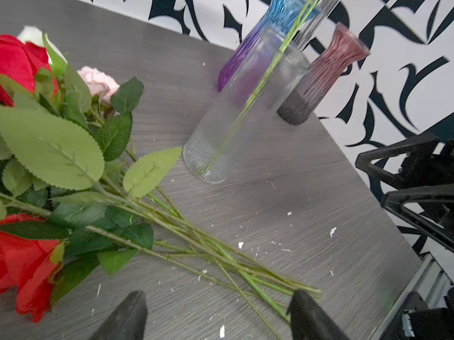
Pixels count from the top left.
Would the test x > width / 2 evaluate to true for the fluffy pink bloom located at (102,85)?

no

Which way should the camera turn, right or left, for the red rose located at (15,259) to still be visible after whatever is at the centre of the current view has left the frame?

left

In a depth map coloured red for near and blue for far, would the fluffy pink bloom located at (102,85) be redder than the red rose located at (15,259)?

no

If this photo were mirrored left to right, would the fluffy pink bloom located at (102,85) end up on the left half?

no

